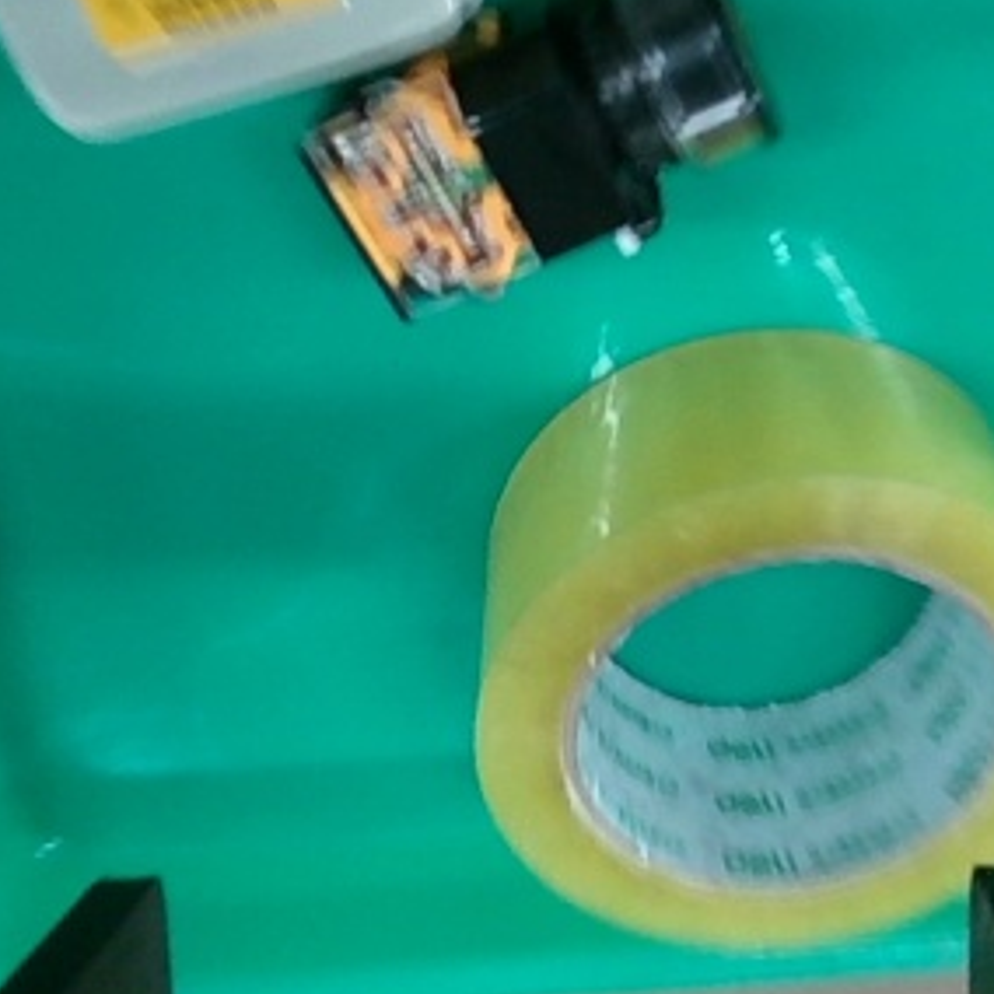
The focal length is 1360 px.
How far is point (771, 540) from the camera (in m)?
0.212
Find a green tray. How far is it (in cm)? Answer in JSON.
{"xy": [78, 502], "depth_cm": 25.5}
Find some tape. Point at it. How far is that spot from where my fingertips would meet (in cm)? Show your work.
Where the fingertips would meet: pixel (577, 898), depth ≈ 16.4 cm
Tape: pixel (694, 810), depth ≈ 26.7 cm
Forward = object depth - fingertip depth = 26.7 - 16.4 = 10.3 cm
Right of the fingertips ≈ 1.7 cm
Down from the fingertips ≈ 2.1 cm
Total distance = √(forward² + right² + down²) = √(10.3² + 1.7² + 2.1²) = 10.6 cm
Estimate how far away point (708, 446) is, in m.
0.221
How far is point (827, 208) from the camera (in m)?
0.238
